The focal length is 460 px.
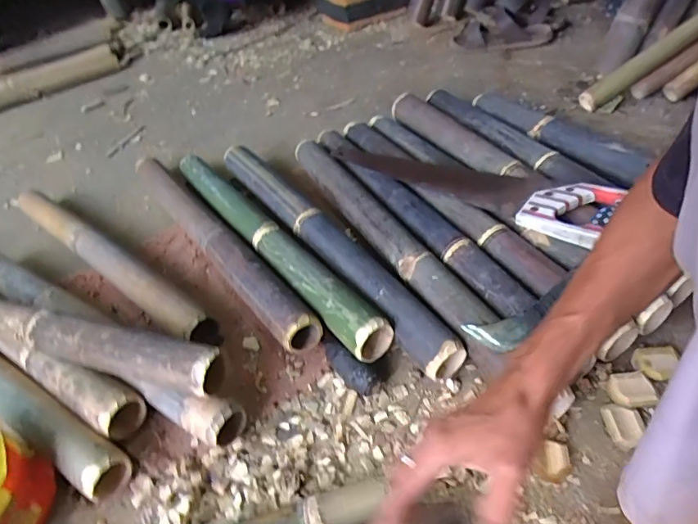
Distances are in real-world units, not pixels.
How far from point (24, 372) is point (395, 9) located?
3.996 ft

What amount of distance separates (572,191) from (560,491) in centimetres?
39.2

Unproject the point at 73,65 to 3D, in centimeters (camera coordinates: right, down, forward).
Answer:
(-92.9, -66.3, 154.8)

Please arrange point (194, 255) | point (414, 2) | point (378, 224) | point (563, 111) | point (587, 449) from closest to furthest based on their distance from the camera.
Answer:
point (587, 449) → point (378, 224) → point (194, 255) → point (563, 111) → point (414, 2)

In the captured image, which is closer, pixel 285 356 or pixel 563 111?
pixel 285 356

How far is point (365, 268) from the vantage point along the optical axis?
0.645 metres

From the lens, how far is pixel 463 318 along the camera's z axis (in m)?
0.567

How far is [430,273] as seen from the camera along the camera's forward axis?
0.617 m

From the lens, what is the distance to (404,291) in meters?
0.611

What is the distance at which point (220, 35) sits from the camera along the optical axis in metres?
1.615

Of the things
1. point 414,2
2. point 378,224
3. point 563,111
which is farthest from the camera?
point 414,2

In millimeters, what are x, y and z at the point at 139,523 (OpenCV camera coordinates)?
(-231, 289, 508)

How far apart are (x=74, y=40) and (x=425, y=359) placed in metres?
2.107

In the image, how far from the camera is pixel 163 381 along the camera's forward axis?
52.6cm

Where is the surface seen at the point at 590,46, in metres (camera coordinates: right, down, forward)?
(0.547, -0.489, 1.040)

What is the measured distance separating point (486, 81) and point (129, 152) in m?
0.882

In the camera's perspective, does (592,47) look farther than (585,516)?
Yes

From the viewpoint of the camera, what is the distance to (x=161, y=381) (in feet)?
1.726

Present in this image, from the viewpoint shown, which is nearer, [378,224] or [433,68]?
[378,224]

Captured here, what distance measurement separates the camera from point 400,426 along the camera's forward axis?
1.790 ft

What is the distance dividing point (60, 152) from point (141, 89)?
0.347 meters

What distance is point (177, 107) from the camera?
130.9 centimetres

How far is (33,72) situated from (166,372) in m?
1.442
